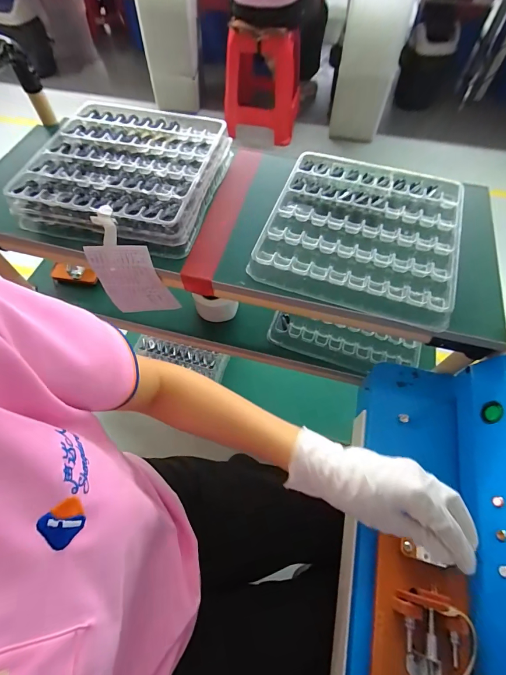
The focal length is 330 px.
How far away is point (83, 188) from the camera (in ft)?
1.52

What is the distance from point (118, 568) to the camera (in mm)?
242

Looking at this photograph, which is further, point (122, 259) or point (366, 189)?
point (366, 189)

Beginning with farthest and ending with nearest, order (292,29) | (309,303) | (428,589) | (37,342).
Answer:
(292,29)
(309,303)
(428,589)
(37,342)

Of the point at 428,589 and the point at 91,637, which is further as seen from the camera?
the point at 428,589

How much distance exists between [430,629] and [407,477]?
16.3 centimetres

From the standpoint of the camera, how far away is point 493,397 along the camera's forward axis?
0.38m

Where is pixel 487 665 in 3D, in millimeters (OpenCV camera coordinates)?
(203, 284, 284)

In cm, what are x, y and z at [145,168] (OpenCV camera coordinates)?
(-15.6, -24.5, 47.7)

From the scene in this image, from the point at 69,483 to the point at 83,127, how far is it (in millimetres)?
551

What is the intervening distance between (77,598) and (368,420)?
384mm

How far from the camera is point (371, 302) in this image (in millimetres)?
404

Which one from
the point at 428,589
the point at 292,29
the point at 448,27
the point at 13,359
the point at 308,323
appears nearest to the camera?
the point at 13,359

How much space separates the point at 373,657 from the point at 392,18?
7.393 feet

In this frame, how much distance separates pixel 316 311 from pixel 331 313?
0.02 m

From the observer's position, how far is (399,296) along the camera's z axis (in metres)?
0.39

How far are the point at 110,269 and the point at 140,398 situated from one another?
21.2cm

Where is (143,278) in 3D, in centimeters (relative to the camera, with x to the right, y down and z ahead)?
(-15.3, -8.3, 45.9)

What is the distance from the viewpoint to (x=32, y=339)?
7.98 inches

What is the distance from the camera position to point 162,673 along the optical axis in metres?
0.33

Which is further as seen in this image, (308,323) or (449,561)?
(308,323)

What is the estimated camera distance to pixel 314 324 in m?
0.59

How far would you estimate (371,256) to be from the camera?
429 mm
